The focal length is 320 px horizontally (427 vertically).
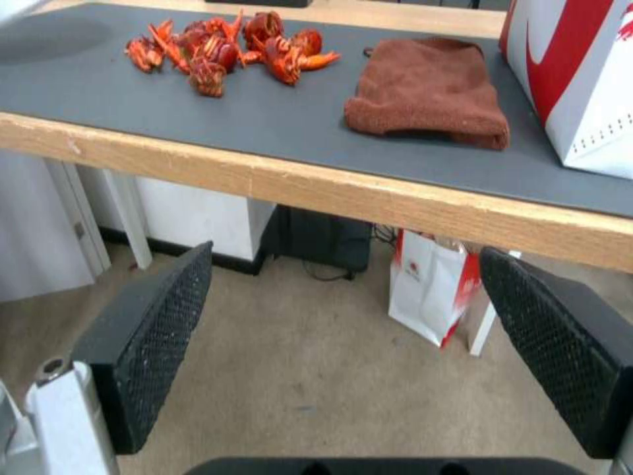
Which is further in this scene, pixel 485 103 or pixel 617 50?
pixel 485 103

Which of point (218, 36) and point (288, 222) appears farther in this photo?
point (288, 222)

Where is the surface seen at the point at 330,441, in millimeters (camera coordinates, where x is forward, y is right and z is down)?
(927, 37, 430)

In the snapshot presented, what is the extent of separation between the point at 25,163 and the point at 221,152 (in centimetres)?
114.5

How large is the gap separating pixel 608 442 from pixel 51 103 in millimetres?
411

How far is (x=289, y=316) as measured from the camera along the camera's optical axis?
3.964ft

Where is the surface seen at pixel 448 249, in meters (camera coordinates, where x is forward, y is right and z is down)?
(0.952, 0.385, 0.015)

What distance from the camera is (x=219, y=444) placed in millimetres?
915

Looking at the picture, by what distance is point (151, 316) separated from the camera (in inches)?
3.17

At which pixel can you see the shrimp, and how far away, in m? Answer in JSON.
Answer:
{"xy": [225, 42], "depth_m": 0.360}

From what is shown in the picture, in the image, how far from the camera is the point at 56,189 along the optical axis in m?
1.08

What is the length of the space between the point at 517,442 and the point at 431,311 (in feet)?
1.18

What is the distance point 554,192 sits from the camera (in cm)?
21.5

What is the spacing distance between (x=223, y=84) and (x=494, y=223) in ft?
0.93

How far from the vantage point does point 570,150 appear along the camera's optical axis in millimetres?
231

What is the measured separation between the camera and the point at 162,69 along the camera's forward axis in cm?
37.3

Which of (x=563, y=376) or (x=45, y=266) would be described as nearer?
(x=563, y=376)

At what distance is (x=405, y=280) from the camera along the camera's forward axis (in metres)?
1.10
